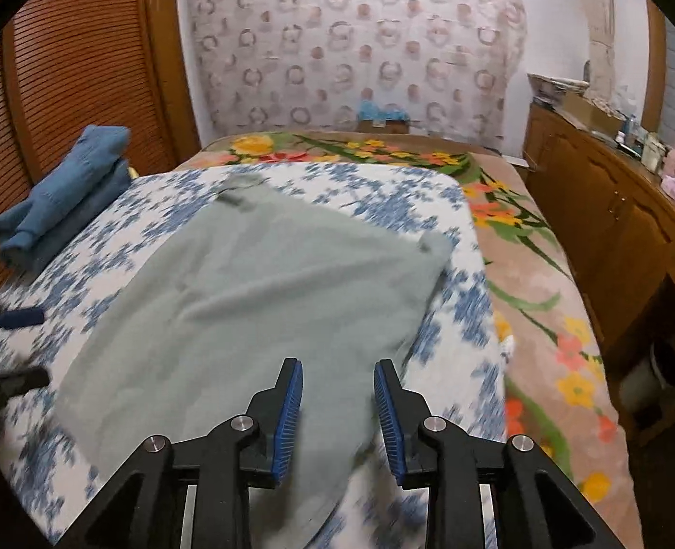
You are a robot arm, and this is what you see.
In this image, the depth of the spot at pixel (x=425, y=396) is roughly 16.3 cm.
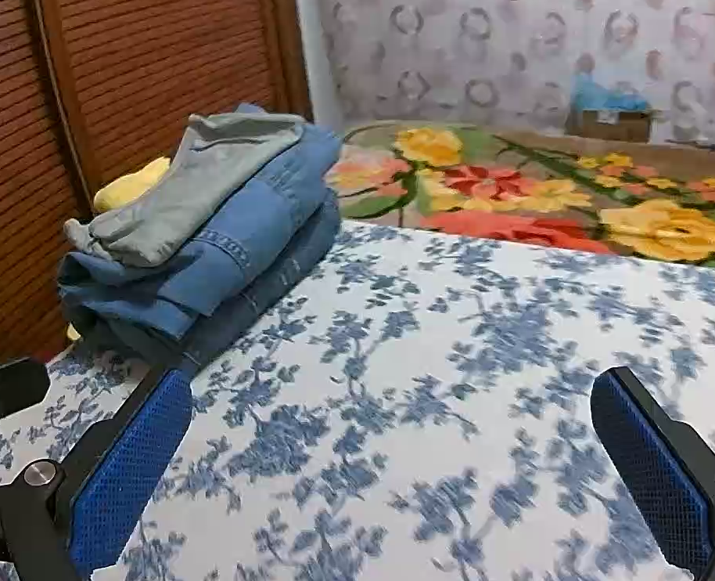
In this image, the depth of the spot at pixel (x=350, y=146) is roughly 139.8 cm.
